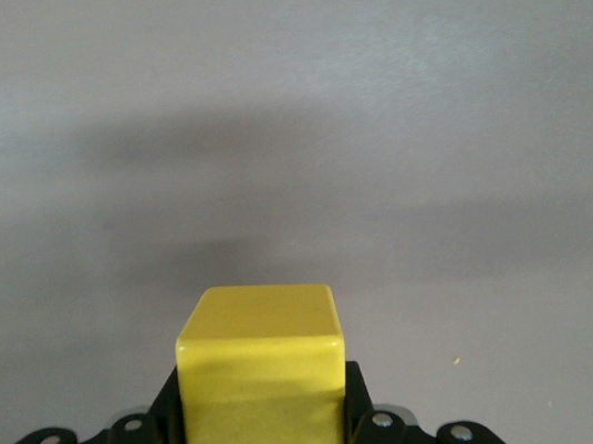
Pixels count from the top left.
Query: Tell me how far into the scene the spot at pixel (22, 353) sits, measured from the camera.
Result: roughly 0.296 metres
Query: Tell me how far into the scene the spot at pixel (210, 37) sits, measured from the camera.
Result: roughly 0.245 metres
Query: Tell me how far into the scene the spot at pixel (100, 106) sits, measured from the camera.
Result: roughly 0.254 metres
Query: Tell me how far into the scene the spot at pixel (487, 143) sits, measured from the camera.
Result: roughly 0.260 metres
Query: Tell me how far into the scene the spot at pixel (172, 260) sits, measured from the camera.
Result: roughly 0.279 metres
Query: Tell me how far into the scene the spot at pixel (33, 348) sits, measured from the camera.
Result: roughly 0.295 metres
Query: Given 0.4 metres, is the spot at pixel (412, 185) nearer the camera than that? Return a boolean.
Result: true
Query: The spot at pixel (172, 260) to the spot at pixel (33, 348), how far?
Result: roughly 0.122 metres
